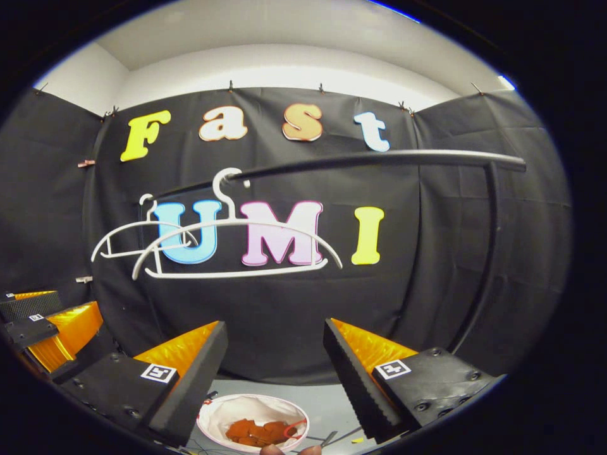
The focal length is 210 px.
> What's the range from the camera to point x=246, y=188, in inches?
I'd say 33.6 in.
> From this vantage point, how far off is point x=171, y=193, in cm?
Somewhere near 38.6 cm.
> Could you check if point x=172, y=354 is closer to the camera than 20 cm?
Yes
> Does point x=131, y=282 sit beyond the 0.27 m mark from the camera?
Yes
